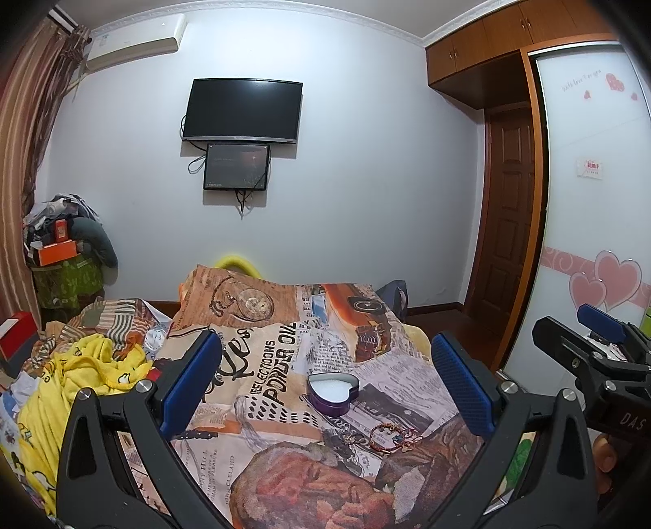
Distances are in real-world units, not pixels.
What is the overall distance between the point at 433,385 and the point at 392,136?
5.624 ft

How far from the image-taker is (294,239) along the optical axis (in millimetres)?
1654

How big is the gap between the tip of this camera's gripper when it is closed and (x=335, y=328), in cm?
67.9

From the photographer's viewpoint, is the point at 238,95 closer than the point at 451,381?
No

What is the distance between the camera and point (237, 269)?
1567 millimetres

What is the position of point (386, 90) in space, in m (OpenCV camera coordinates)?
(0.459, -1.316, 1.544)

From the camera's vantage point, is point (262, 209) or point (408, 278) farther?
point (408, 278)

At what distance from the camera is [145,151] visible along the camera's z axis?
119.9 centimetres

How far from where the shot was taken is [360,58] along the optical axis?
4.667 ft

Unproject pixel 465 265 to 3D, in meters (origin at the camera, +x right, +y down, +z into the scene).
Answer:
(1.362, 0.031, 2.188)

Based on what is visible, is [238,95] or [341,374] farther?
[238,95]

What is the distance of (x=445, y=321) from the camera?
80.36 inches

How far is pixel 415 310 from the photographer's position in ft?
6.970

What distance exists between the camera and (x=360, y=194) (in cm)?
170.1

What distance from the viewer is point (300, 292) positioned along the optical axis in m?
1.063

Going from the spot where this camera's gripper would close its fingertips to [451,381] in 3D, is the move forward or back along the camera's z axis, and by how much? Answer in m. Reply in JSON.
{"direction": "back", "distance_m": 0.044}

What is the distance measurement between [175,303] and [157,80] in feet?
4.980

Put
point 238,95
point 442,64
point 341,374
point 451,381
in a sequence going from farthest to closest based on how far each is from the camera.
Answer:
1. point 442,64
2. point 238,95
3. point 341,374
4. point 451,381

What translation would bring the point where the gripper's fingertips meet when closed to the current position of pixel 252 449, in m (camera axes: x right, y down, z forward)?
(-0.101, 0.219, 0.129)

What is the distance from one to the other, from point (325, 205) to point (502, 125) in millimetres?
1794

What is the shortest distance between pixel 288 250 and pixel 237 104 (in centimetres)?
102.6

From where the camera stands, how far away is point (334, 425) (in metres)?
0.360

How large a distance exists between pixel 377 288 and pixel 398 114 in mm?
1388

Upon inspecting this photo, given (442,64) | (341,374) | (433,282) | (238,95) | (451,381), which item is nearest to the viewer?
(451,381)

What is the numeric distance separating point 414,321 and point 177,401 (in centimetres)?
219.2

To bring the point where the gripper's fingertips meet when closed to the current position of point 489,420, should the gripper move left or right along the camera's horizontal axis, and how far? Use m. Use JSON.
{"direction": "right", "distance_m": 0.055}

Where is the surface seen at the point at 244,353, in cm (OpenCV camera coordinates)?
(-18.5, 20.7, 52.0)
